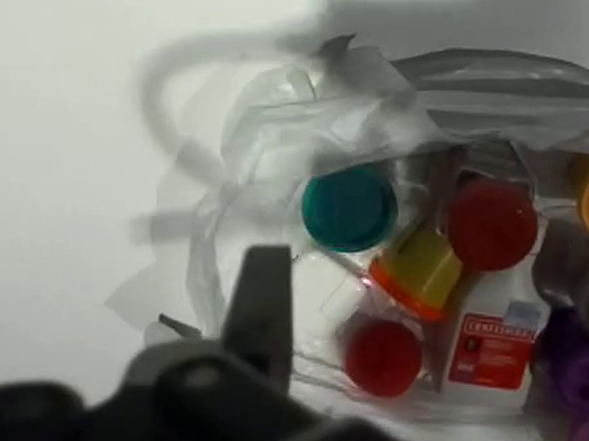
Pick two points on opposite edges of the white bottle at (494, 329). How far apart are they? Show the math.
Real span ≈ 5.5 cm
Edges: (446, 316), (534, 340)
Apparent span = √((534 − 446)² + (340 − 316)²) = 91 px
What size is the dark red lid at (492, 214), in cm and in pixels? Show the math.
Real span ≈ 4.7 cm
Edges: (492, 179), (492, 271)
Apparent span = 271 − 179 = 92 px
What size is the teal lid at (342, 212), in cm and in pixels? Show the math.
Real span ≈ 5.1 cm
Edges: (304, 223), (394, 198)
Apparent span = √((394 − 304)² + (223 − 198)²) = 93 px
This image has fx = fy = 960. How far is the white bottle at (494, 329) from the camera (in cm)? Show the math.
Depth = focal length × real span ÷ apparent span = 960 × 5.5 ÷ 91 = 58.0 cm
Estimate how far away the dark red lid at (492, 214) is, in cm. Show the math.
Depth = focal length × real span ÷ apparent span = 960 × 4.7 ÷ 92 = 49.0 cm
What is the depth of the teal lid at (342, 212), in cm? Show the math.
Depth = focal length × real span ÷ apparent span = 960 × 5.1 ÷ 93 = 52.6 cm
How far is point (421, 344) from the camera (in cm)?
58.9
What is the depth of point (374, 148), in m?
0.49
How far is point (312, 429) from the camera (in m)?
0.10
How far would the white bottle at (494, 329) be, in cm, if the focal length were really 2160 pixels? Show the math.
Depth = focal length × real span ÷ apparent span = 2160 × 5.5 ÷ 91 = 130.5 cm
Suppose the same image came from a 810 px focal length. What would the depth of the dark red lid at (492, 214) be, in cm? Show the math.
Depth = focal length × real span ÷ apparent span = 810 × 4.7 ÷ 92 = 41.4 cm
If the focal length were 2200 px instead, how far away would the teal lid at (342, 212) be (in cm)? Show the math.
Depth = focal length × real span ÷ apparent span = 2200 × 5.1 ÷ 93 = 120.6 cm
